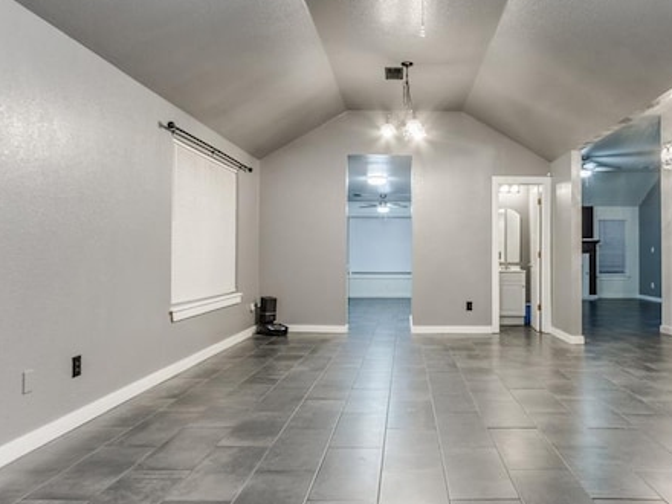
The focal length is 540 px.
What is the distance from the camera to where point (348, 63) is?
5234 millimetres

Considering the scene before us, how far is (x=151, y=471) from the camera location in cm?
275

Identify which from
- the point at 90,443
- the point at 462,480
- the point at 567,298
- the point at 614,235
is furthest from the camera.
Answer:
the point at 614,235

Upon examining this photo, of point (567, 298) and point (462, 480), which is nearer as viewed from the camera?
point (462, 480)

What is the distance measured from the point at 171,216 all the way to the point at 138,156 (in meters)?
0.78

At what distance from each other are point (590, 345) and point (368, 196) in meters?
6.52

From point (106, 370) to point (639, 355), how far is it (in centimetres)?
505

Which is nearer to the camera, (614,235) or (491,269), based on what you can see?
(491,269)

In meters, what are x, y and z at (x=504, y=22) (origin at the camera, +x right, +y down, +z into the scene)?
(1.33, -1.80, 4.04)

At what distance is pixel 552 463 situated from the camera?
2.72 metres

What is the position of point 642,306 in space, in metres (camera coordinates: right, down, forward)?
(6.23, 1.10, 10.59)

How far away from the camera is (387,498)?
93.7 inches

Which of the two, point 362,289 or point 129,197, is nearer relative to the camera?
point 129,197

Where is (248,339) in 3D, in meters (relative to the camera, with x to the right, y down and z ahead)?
(-1.06, 1.06, 6.77)

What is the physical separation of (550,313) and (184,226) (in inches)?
190

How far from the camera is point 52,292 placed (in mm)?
3153

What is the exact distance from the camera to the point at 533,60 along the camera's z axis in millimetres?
4444

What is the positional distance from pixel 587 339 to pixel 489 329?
1.20 meters

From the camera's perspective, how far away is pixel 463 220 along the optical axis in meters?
7.02

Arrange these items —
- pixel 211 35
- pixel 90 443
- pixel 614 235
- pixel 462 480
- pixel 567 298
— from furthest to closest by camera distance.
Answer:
pixel 614 235 > pixel 567 298 > pixel 211 35 > pixel 90 443 > pixel 462 480

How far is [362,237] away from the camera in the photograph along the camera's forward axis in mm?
13370

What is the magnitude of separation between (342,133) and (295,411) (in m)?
4.37

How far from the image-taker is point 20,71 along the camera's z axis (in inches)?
112
